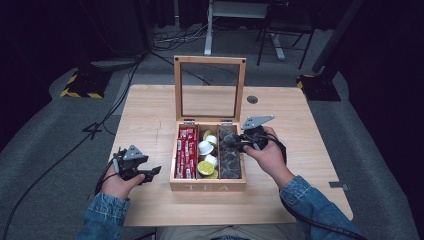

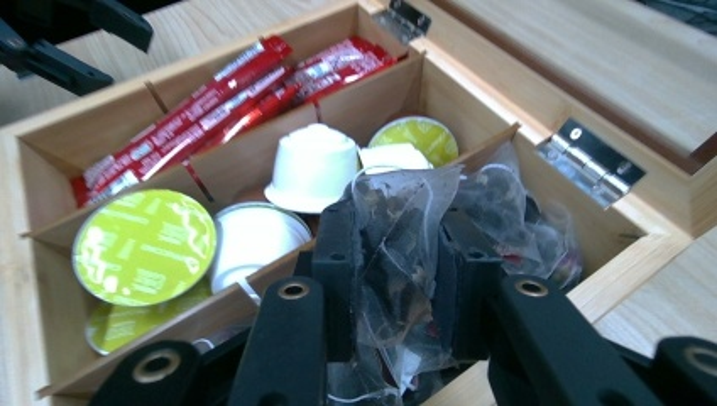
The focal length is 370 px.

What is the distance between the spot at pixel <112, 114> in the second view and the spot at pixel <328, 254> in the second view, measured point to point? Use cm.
19.2 centimetres
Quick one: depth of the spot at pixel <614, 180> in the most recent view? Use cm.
15.1 centimetres
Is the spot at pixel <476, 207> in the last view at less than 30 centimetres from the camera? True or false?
true
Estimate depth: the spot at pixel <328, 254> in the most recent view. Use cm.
7.5 centimetres
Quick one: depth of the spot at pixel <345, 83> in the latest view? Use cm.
21.3 centimetres
